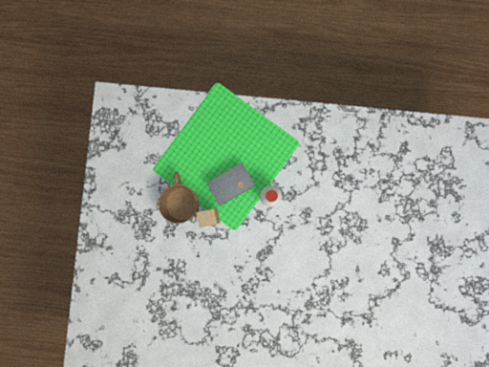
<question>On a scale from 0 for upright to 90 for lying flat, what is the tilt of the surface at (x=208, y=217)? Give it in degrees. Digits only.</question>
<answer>90</answer>
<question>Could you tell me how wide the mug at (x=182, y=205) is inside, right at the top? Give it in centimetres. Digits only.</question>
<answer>10</answer>
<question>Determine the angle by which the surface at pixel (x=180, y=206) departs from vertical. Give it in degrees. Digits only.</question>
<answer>90</answer>
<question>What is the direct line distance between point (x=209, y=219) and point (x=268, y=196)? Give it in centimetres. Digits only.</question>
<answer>15</answer>
